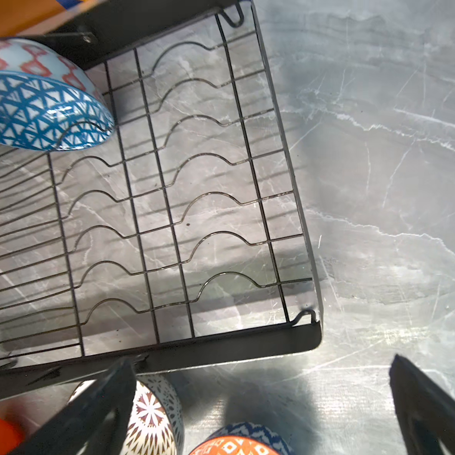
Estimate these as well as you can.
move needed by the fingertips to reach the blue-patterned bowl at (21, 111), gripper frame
I'd say 22.8 cm left, 6.5 cm up and 20.8 cm forward.
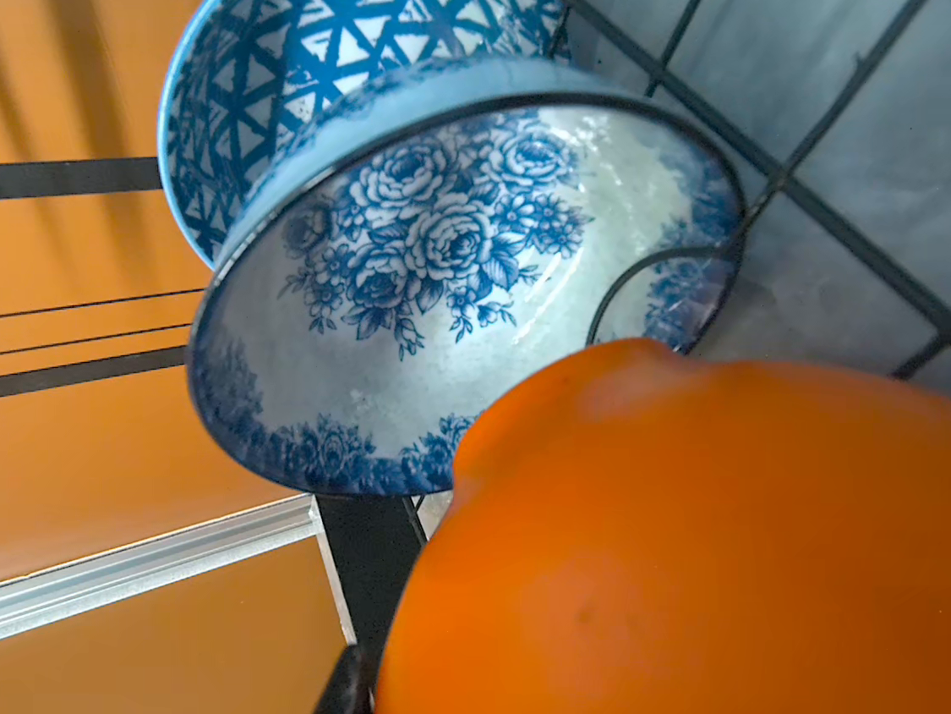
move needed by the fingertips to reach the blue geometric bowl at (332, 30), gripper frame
I'd say 2.0 cm left, 9.0 cm up and 9.9 cm forward.
